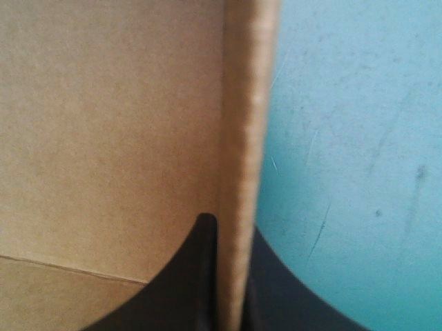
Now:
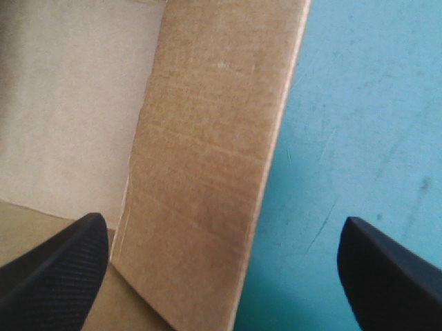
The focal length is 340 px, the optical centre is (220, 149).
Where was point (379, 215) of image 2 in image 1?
[378, 212]
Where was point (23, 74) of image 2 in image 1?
out of view
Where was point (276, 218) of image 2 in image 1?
[272, 229]
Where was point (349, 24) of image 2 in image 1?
[314, 21]
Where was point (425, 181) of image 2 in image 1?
[420, 169]
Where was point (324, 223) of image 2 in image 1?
[322, 227]
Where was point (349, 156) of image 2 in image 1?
[336, 155]
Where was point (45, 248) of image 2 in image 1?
on the gripper
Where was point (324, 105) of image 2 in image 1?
[302, 106]
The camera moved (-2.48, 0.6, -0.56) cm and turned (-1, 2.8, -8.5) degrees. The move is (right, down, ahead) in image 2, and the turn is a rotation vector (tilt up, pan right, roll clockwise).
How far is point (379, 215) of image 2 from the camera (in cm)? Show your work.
In image 1: (378, 212)
Lens distortion: small
Corrected for the turn = (378, 212) rotated by (1, -2.8, 8.5) degrees = (348, 226)
Shift in x = 348 - 379 = -31 px
Pixels from centre = 348 - 220 = 128 px
Depth = (focal length × move right - pixels from centre × move ahead) / shift = (340 × (-2.48) - 128 × (-0.56)) / (-31) = (-843.2 - (-71.68)) / (-31) = -771.52 / (-31) = 24.9 cm
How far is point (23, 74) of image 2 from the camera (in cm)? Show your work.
In image 1: out of view, so can't triangulate
Estimated depth ≈ 26.1 cm
